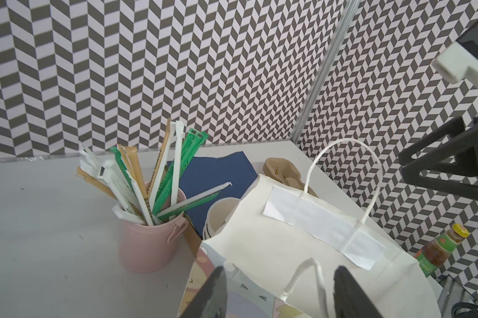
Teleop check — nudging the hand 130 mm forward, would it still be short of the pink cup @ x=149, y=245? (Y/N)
Y
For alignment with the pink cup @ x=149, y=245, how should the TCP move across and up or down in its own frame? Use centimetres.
You'd move 18.9 cm to the left and 20.0 cm down.
